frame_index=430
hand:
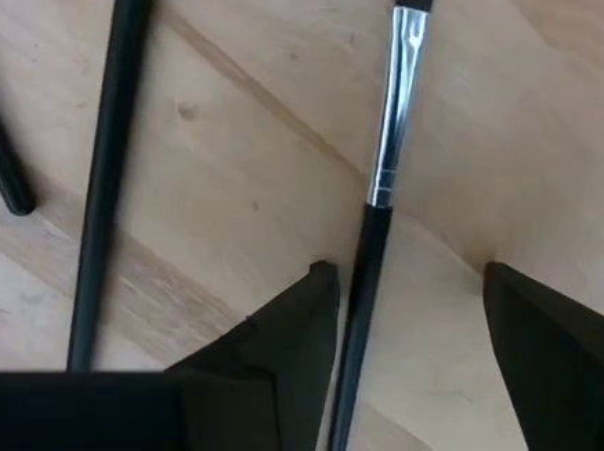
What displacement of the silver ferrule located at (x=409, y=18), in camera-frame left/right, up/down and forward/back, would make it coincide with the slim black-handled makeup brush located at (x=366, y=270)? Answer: 0.8 cm to the left; 4.9 cm down; 1.5 cm forward
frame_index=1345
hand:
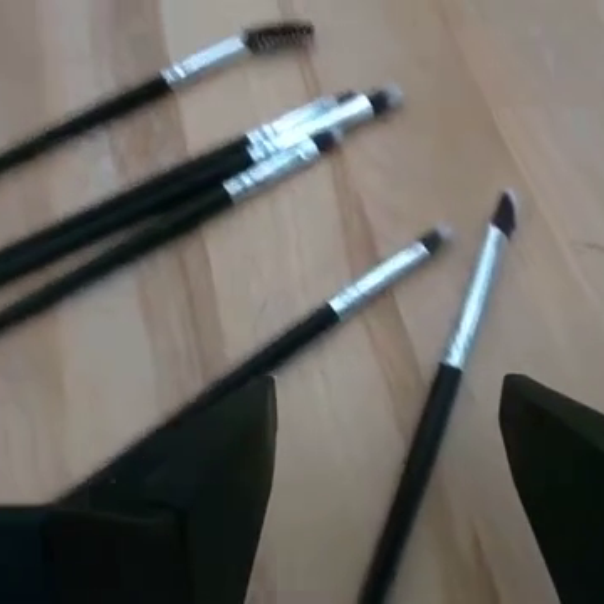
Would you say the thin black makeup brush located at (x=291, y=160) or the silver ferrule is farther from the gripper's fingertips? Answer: The silver ferrule
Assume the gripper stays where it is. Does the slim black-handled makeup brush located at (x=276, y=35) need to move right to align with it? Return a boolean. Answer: True
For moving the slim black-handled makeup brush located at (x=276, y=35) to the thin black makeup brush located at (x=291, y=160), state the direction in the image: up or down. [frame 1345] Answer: Down
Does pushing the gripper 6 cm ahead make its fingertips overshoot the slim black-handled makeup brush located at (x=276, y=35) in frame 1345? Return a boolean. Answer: False
